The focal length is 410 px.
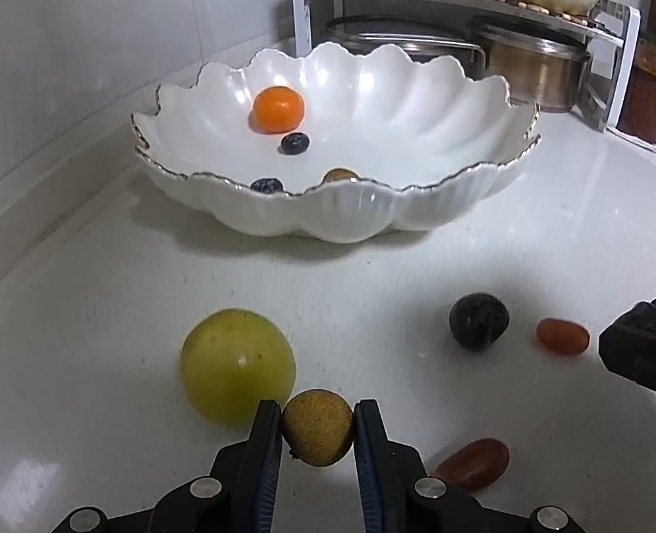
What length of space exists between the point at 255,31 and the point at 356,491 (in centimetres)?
51.4

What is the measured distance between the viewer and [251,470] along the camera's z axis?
0.078 m

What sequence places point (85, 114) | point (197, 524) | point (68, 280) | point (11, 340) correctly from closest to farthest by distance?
1. point (197, 524)
2. point (11, 340)
3. point (68, 280)
4. point (85, 114)

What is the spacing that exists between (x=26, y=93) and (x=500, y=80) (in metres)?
0.374

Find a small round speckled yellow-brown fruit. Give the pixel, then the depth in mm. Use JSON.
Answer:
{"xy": [319, 426], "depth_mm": 104}

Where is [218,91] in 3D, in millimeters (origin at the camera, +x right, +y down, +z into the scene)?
(-95, -157, 326)

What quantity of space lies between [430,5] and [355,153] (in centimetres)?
44.6

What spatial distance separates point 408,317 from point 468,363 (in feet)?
0.128

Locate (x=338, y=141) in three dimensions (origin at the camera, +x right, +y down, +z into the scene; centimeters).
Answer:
(0.9, -10.5, 33.0)

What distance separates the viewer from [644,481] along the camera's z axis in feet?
0.404

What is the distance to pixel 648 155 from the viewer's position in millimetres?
368

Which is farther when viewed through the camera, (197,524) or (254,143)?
(254,143)

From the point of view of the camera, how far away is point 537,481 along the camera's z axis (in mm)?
134

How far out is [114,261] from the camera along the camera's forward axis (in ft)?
0.796

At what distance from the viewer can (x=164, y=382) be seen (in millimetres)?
176

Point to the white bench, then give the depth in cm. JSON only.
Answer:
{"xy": [552, 257], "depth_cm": 23.2}

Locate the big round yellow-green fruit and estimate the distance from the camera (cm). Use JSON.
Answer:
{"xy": [236, 365], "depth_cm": 14.0}

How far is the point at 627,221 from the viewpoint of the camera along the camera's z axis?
0.263m

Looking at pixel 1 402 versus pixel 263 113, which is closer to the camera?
pixel 1 402

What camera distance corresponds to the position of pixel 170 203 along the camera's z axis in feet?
0.942
